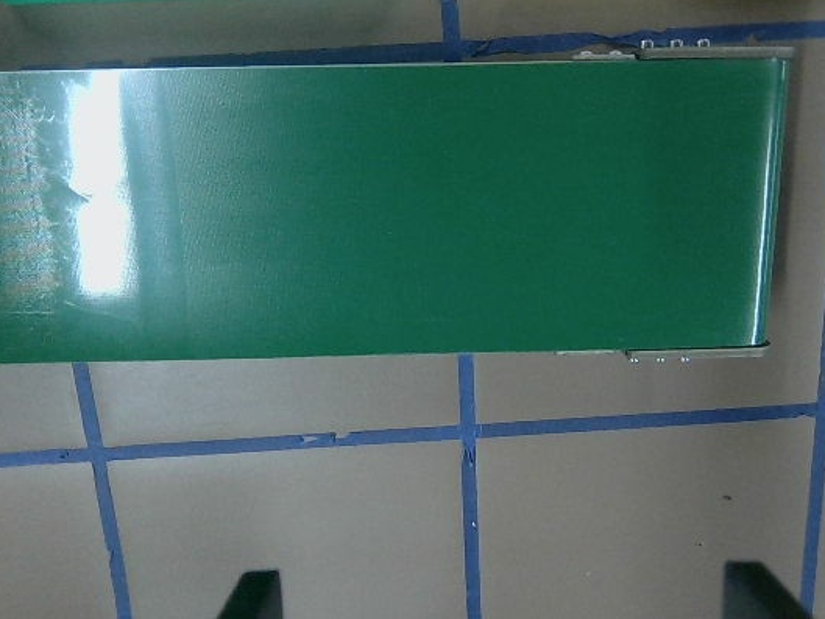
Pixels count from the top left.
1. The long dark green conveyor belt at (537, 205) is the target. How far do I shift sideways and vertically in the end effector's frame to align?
right by 3.5 centimeters, then up by 9.3 centimeters
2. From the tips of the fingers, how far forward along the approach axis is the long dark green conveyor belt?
about 22.8 centimeters
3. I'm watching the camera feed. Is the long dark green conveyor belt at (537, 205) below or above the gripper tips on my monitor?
above
